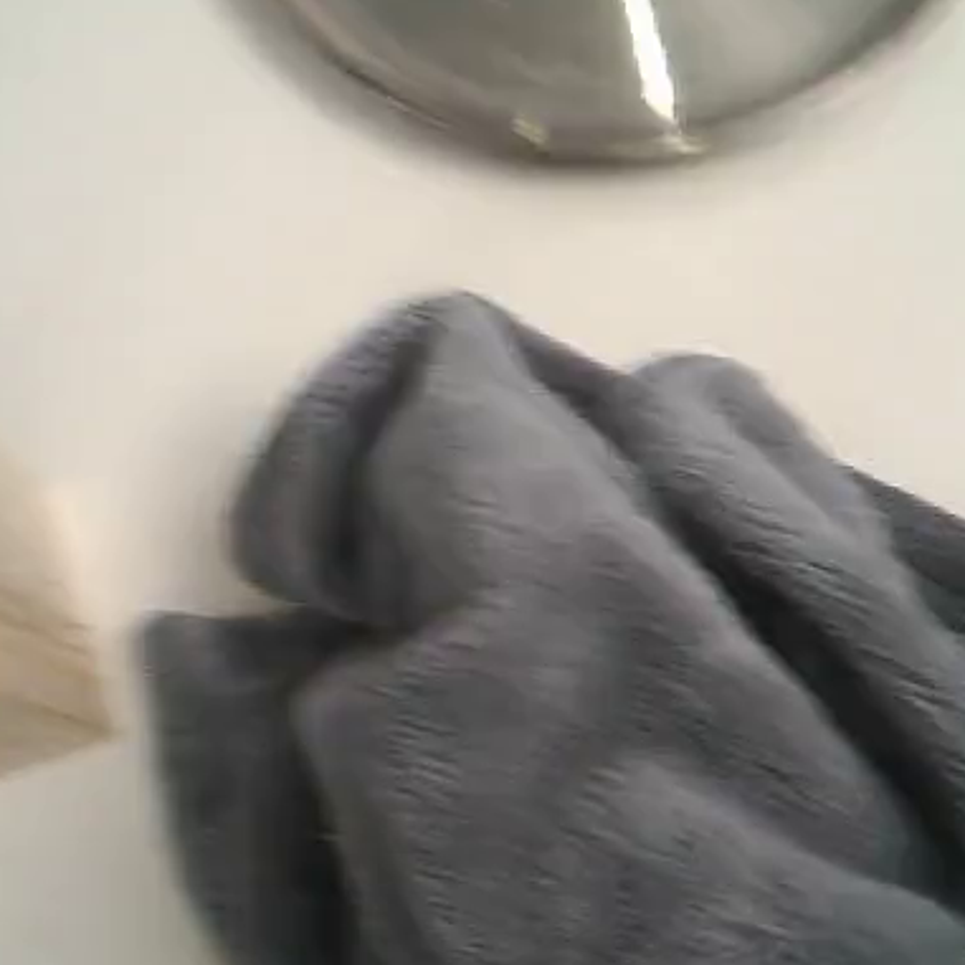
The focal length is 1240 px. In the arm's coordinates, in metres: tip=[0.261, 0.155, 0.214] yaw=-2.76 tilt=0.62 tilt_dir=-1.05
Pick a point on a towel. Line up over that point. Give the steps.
Towel: at (583, 806)
Going straight down, the gripper lands at: (521, 868)
Error right in the picture ≈ 0.012 m
Error up in the picture ≈ 0.011 m
Picture right, in the arm's axes = (cos(yaw), sin(yaw)) = (cos(-2.76), sin(-2.76)) = (-0.928, -0.372)
Picture up, in the arm's axes = (-sin(yaw), cos(yaw)) = (0.372, -0.928)
Move = error right × picture right + error up × picture up = 0.012 × (-0.928, -0.372) + 0.011 × (0.372, -0.928) = (-0.007, -0.015) m
New position = tip + move = (0.261, 0.155) + (-0.007, -0.015) = (0.254, 0.140) m
Distance to move = √((-0.007)² + (-0.015)²) = 0.017 m
Lined up before the move (within 0.02 m)? 0.017 < 0.02, so yes
